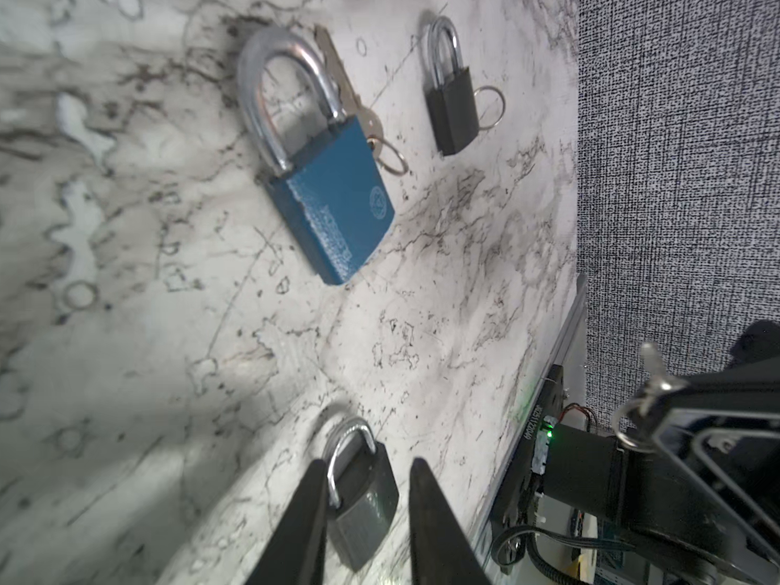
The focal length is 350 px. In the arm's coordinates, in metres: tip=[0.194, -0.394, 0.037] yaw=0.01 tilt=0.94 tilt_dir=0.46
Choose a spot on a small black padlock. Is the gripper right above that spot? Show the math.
Small black padlock: at (360, 512)
Spot straight below the gripper: (291, 443)
Error right in the picture ≈ 0.020 m
Error up in the picture ≈ -0.028 m
Picture right, in the arm's axes = (cos(yaw), sin(yaw)) = (cos(0.01), sin(0.01)) = (1.000, 0.010)
Picture up, in the arm's axes = (-sin(yaw), cos(yaw)) = (-0.010, 1.000)
Move = error right × picture right + error up × picture up = 0.020 × (1.000, 0.010) + (-0.028) × (-0.010, 1.000) = (0.020, -0.028) m
New position = tip + move = (0.194, -0.394) + (0.020, -0.028) = (0.214, -0.422) m
Length of the move = √(0.020² + (-0.028)²) = 0.034 m
Lined up (within 0.02 m)? 0.034 ≥ 0.02, so no
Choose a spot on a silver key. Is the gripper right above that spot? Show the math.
Silver key: at (656, 384)
Spot straight below the gripper: (291, 443)
Error right in the picture ≈ 0.076 m
Error up in the picture ≈ 0.016 m
Picture right, in the arm's axes = (cos(yaw), sin(yaw)) = (cos(0.01), sin(0.01)) = (1.000, 0.010)
Picture up, in the arm's axes = (-sin(yaw), cos(yaw)) = (-0.010, 1.000)
Move = error right × picture right + error up × picture up = 0.076 × (1.000, 0.010) + 0.016 × (-0.010, 1.000) = (0.076, 0.017) m
New position = tip + move = (0.194, -0.394) + (0.076, 0.017) = (0.270, -0.377) m
Length of the move = √(0.076² + 0.017²) = 0.078 m
Lined up (within 0.02 m)? 0.078 ≥ 0.02, so no
